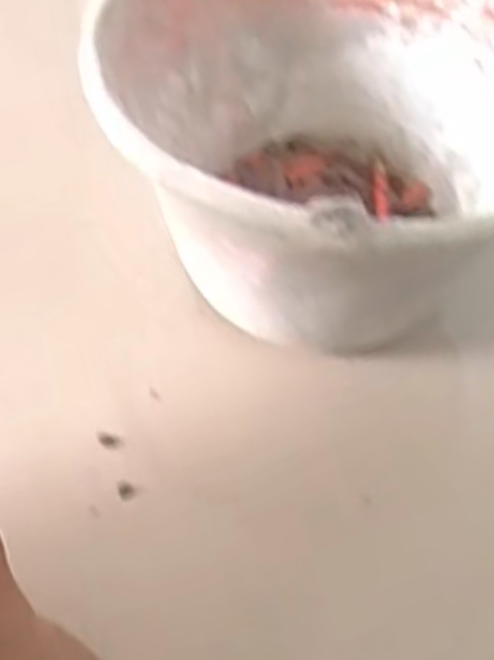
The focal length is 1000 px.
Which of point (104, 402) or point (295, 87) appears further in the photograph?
point (295, 87)

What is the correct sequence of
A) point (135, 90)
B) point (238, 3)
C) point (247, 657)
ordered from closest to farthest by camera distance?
point (247, 657) < point (135, 90) < point (238, 3)

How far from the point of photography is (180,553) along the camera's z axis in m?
0.516

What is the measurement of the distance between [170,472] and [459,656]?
176 millimetres

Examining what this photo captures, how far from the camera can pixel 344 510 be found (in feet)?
1.751

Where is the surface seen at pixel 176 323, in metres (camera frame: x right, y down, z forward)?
(-0.041, -0.004, 0.588)

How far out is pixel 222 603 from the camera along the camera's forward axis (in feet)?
1.648

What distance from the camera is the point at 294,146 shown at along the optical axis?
65.1cm

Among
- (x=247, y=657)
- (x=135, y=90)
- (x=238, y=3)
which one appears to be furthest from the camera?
(x=238, y=3)

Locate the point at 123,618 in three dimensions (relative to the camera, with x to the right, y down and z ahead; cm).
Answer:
(-6.0, 14.1, 48.9)

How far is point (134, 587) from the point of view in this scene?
50.0 cm

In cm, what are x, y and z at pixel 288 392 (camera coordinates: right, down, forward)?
(2.3, 3.5, 56.3)

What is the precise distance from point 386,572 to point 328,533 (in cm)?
3.6

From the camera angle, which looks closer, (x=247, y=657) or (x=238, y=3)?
(x=247, y=657)

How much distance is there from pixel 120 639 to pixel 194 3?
34.6 cm

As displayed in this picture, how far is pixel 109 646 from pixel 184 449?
11.3 centimetres

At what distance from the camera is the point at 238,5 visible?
1.969 feet

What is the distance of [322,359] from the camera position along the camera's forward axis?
1.870 feet

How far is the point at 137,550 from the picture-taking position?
1.685 feet

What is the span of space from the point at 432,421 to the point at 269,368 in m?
0.097

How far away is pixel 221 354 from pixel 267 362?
0.027 m

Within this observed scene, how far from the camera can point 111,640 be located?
1.584 ft

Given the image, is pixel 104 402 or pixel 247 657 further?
pixel 104 402
